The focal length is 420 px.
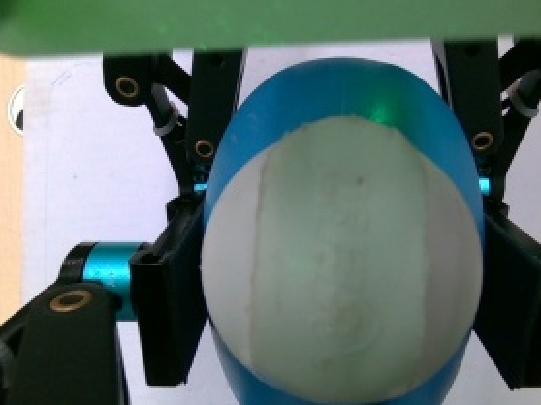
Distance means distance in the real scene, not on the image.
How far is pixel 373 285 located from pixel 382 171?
1.7cm

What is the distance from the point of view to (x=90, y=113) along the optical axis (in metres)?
0.388

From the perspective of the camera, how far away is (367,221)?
0.063 m

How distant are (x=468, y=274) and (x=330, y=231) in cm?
2.5

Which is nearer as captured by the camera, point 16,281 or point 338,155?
point 338,155

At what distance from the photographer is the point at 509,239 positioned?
8.0cm

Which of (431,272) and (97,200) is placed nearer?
(431,272)

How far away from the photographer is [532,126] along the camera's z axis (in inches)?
12.61

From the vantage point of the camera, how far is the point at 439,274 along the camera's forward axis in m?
0.064

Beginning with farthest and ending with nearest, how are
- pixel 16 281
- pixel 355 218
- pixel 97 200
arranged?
1. pixel 16 281
2. pixel 97 200
3. pixel 355 218

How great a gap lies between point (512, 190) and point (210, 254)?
1.048ft

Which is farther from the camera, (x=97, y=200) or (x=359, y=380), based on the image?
(x=97, y=200)

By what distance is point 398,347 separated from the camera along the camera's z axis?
6.4 cm

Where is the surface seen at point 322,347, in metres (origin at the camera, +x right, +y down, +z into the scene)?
(0.008, 0.023, 0.065)

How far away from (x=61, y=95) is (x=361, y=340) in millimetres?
407

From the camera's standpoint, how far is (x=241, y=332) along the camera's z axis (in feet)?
0.222

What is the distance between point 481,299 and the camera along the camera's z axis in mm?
89

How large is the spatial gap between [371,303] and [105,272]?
0.051 metres

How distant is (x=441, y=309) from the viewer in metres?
0.065

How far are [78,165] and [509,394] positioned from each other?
409 mm

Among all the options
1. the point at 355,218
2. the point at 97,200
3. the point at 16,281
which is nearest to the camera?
the point at 355,218

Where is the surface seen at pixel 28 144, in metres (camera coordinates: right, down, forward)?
(-0.222, -0.053, 0.398)

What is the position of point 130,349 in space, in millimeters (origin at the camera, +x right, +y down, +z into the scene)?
(-121, 129, 369)
